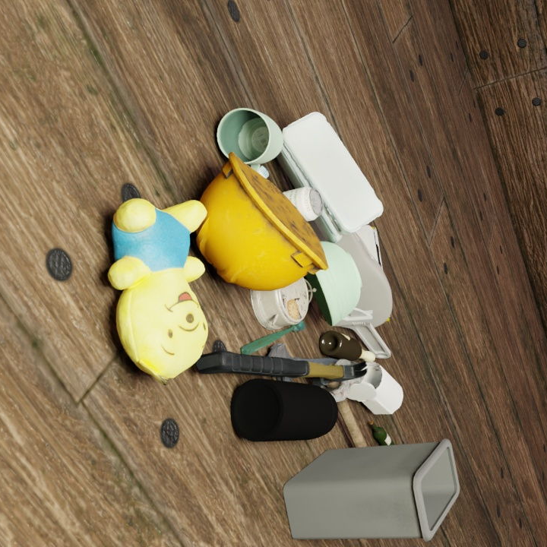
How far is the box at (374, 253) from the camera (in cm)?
146.8
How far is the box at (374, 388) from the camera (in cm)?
133.1
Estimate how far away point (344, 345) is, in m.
1.294
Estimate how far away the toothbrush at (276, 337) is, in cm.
110.0
